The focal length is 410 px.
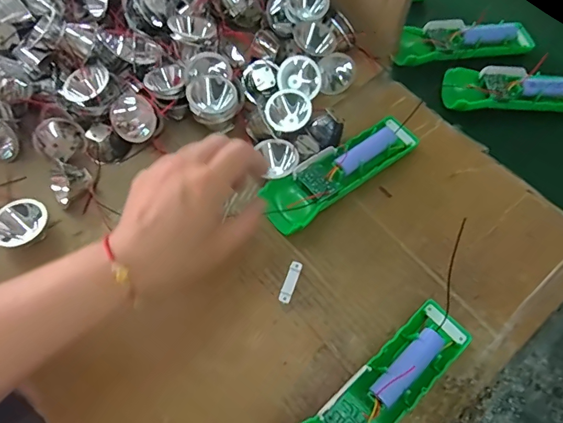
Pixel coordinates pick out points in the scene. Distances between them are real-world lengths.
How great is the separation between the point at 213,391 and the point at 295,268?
0.116 m

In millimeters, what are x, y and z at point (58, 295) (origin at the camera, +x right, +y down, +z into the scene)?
(-130, 49, 242)

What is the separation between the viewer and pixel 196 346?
32.7cm

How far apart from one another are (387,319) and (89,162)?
30.8 centimetres

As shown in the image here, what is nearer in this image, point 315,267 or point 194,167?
point 194,167

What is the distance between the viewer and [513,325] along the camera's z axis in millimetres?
329

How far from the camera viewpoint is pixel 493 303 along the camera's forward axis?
337 mm

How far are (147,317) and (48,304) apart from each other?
0.094m

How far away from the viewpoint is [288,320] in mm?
338

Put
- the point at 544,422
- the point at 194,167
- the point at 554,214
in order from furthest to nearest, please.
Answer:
the point at 554,214 → the point at 544,422 → the point at 194,167

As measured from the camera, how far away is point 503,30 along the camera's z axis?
0.444m

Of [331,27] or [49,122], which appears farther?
[331,27]

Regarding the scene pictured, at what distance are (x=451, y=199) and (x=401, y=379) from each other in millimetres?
173

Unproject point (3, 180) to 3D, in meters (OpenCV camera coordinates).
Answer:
(-0.255, -0.029, 0.380)

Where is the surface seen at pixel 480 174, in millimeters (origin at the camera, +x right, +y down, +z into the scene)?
(186, -34, 387)

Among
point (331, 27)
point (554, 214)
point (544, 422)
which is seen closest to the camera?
point (544, 422)

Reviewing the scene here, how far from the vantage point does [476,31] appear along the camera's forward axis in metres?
0.440

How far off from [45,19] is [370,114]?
1.084 feet

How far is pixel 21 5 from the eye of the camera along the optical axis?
392 mm

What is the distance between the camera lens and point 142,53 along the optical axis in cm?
38.9

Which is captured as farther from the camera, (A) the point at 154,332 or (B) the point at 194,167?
(A) the point at 154,332

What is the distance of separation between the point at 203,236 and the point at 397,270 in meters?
0.178

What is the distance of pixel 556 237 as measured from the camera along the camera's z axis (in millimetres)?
353
